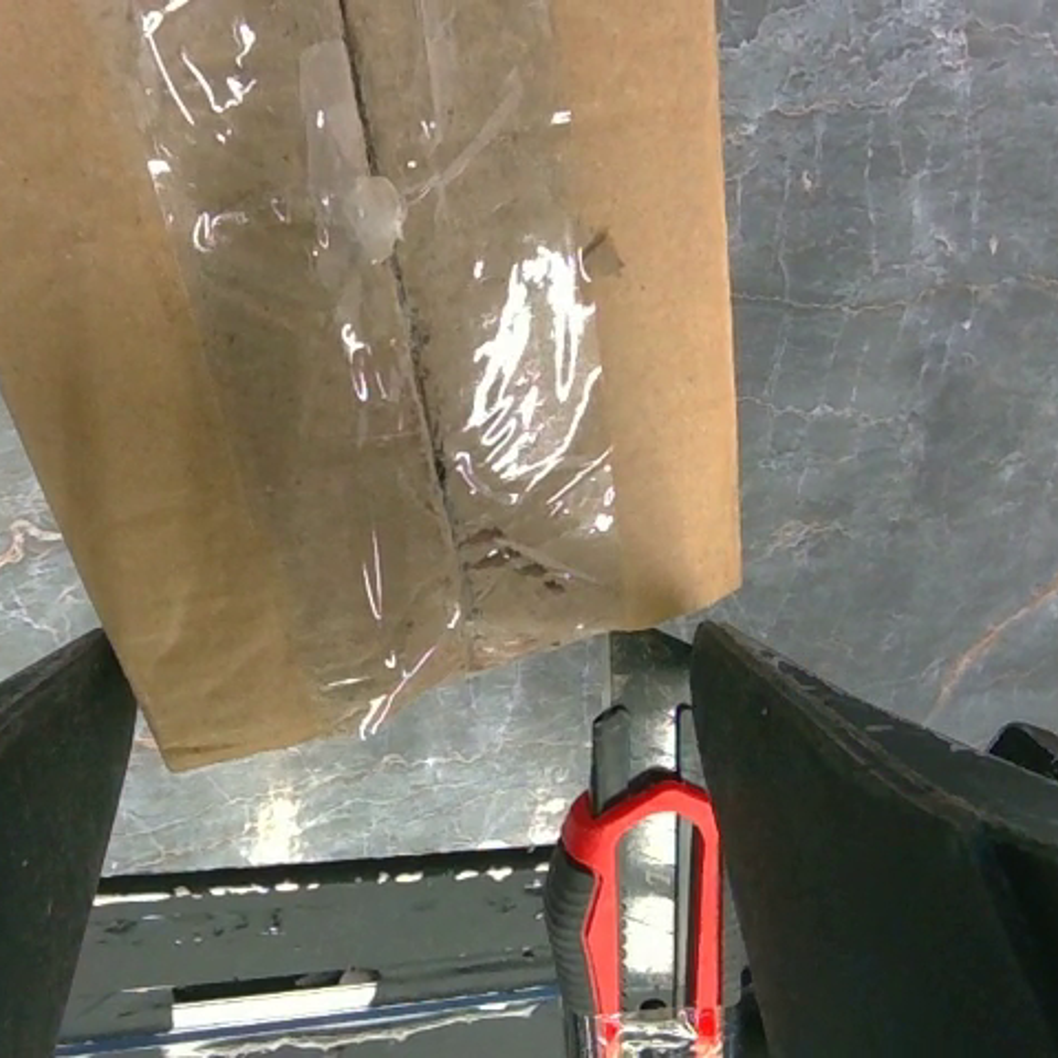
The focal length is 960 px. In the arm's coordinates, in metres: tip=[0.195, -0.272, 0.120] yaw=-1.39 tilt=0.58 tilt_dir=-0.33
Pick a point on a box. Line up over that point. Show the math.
Box: pixel (333, 225)
Spot straight below the gripper: (284, 452)
Error right in the picture ≈ -0.013 m, ignoring height (the point only appears right of the landing spot because of the viewpoint)
Error up in the picture ≈ 0.064 m
Picture right, in the arm's axes = (cos(yaw), sin(yaw)) = (cos(-1.39), sin(-1.39)) = (0.180, -0.984)
Picture up, in the arm's axes = (-sin(yaw), cos(yaw)) = (0.984, 0.180)
Move = error right * picture right + error up * picture up = -0.013 * (0.180, -0.984) + 0.064 * (0.984, 0.180) = (0.061, 0.024) m
Goal = tip + move = (0.195, -0.272) + (0.061, 0.024) = (0.256, -0.248) m
Length of the move = sqrt(0.061^2 + 0.024^2) = 0.066 m
Lined up before moving (within 0.02 m)? 0.066 >= 0.02, so no
